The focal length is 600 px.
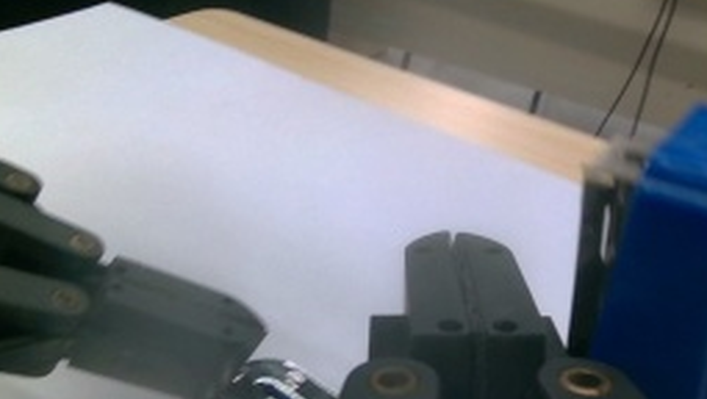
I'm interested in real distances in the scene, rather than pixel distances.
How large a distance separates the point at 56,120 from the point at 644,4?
1198mm

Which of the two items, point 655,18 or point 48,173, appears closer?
point 48,173

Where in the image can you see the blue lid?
(702,275)

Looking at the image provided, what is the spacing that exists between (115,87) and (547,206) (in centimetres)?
25.5

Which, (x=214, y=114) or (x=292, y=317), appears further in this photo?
(x=214, y=114)

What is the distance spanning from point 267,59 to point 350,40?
1.204 meters

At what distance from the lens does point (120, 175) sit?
0.292 metres

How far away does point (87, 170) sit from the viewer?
0.294 metres

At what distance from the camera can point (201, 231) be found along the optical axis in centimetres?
25.9

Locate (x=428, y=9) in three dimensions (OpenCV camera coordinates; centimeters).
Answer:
(18.2, -45.2, 146.7)

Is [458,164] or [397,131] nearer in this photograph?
[458,164]

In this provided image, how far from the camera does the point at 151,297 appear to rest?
5.53 inches

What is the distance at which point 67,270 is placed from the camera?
0.144 meters

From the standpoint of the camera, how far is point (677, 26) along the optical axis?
1.198 metres

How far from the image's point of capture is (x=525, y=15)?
1.344 meters

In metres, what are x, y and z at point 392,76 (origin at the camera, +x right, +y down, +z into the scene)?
(0.030, -0.090, 0.452)

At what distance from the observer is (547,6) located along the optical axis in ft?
4.301

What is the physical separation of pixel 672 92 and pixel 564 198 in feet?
3.777
